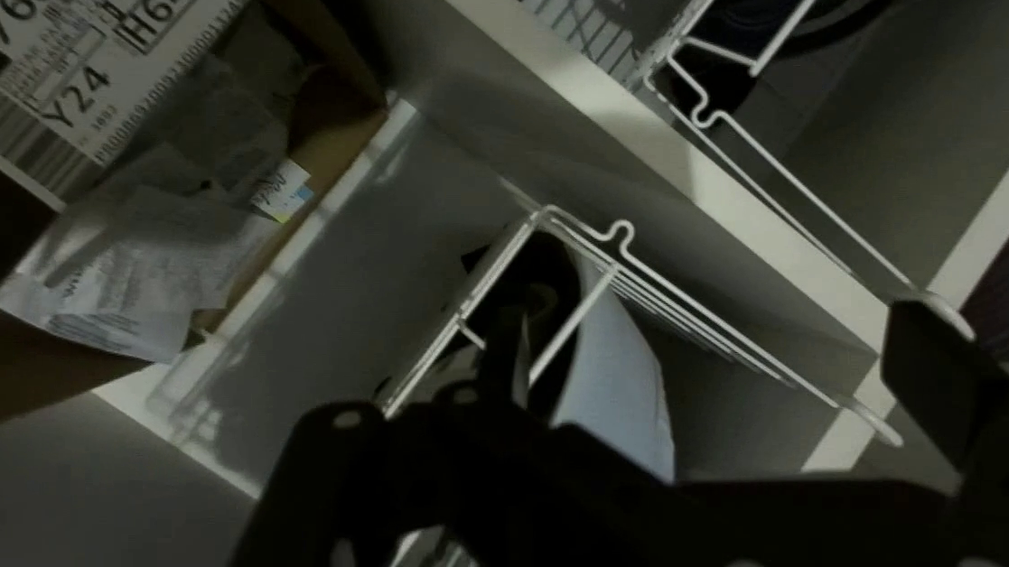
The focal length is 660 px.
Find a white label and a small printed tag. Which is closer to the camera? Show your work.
White label: pixel (116, 42), depth ≈ 22.4 cm
Small printed tag: pixel (284, 193), depth ≈ 50.9 cm
Compare the depths: 22.4 < 50.9
Closer: white label
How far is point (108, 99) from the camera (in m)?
0.224
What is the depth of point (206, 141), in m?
0.366
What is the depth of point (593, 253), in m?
0.244
